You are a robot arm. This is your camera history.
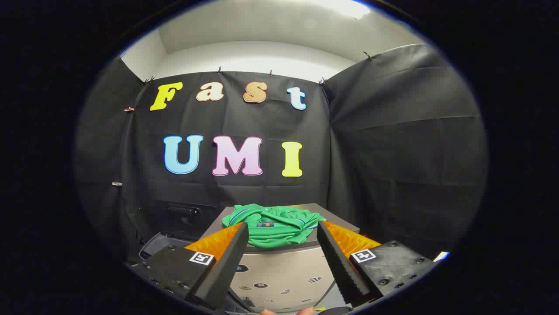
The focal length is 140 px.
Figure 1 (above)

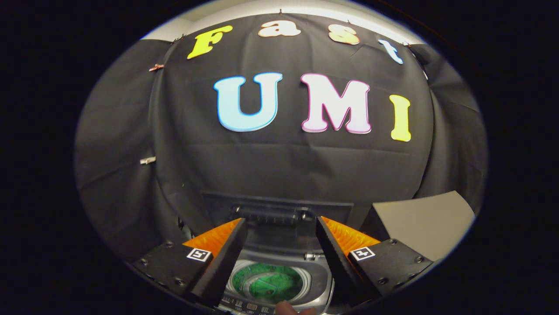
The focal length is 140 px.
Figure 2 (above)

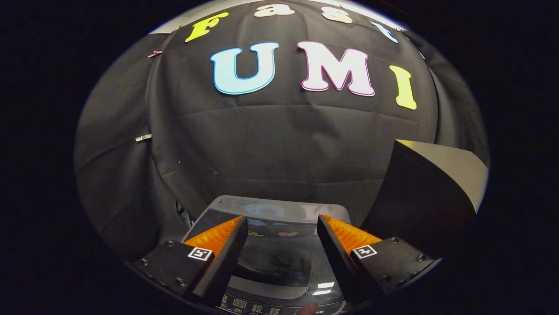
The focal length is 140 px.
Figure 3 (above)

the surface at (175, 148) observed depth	65.0 cm
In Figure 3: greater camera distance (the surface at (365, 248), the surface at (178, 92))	the surface at (178, 92)
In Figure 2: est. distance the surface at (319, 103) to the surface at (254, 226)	60.2 cm
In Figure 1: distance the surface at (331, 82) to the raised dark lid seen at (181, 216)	157.7 cm
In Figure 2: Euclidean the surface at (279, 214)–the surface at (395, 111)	81.9 cm
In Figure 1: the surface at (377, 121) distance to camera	74.1 cm
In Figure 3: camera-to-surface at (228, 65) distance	46.8 cm
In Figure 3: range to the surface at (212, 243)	8.6 cm
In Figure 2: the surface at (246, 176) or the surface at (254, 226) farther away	the surface at (246, 176)
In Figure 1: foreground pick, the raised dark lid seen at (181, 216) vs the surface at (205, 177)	the raised dark lid seen at (181, 216)
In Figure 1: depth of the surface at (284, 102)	112.2 cm
